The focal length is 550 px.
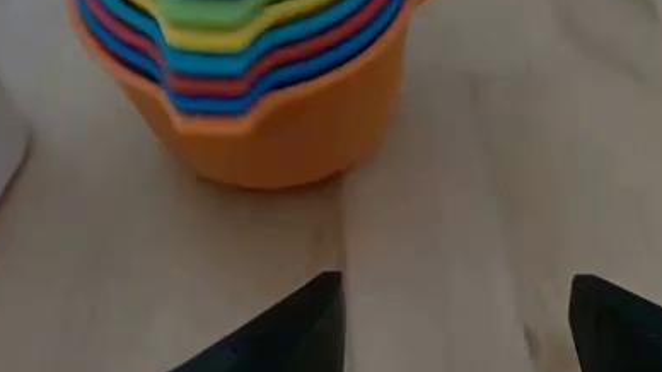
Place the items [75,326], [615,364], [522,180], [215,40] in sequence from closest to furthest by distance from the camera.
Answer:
[615,364] → [215,40] → [75,326] → [522,180]

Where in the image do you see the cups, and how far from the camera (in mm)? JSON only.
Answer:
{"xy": [248, 41], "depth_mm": 124}

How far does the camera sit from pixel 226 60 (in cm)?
12.6

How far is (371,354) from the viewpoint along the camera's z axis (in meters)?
0.14

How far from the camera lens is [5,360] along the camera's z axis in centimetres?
14.0

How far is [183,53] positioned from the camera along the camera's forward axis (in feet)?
0.42

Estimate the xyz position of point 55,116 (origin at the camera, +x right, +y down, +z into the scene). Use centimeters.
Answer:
(-8.4, -2.1, 18.8)

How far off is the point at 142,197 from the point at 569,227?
126 millimetres

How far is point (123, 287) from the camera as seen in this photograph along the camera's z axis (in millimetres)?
151

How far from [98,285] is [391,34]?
99 millimetres

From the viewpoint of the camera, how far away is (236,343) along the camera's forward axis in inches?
2.97

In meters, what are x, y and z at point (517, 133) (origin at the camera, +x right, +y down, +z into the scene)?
(0.063, -0.018, 0.180)

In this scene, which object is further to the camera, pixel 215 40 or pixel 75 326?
pixel 75 326

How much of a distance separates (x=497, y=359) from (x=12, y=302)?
0.12 m

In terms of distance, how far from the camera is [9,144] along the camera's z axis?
17.2 cm

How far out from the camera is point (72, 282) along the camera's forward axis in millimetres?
153

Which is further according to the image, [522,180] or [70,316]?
[522,180]

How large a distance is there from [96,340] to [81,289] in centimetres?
1.6
